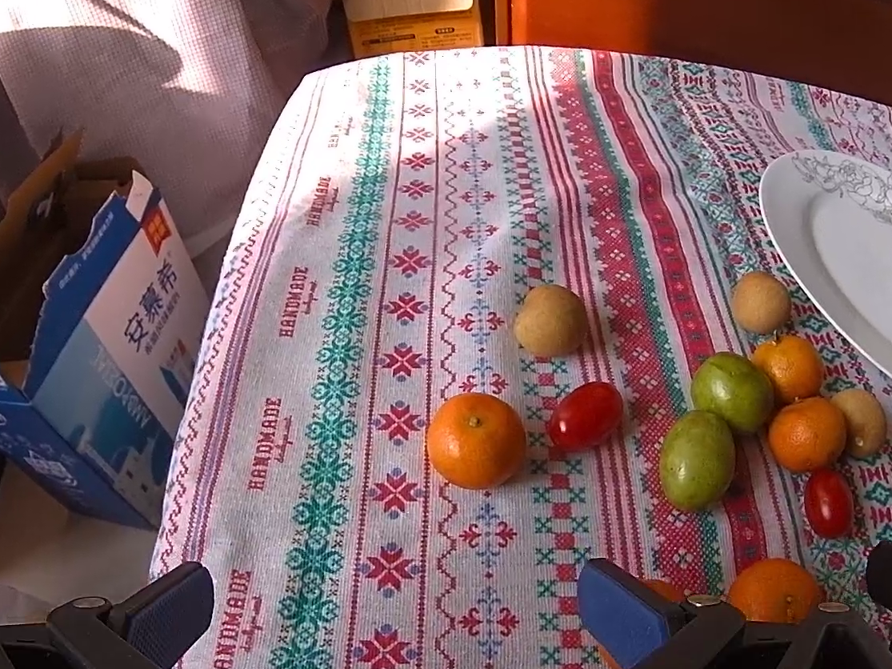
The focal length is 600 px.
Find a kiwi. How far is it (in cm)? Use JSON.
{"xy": [550, 320], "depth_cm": 21.8}
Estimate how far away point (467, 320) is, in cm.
24.3
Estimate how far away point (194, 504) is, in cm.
20.9
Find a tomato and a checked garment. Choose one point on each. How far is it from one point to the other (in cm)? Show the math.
Tomato: at (586, 416), depth ≈ 20.2 cm
Checked garment: at (117, 8), depth ≈ 37.4 cm
Difference across the image ≈ 46.4 cm
Depth difference = 37.4 - 20.2 = 17.2 cm
Total distance = √(difference across the image² + depth difference²) = √(46.4² + 17.2²) = 49.5 cm
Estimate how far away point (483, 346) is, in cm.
23.5
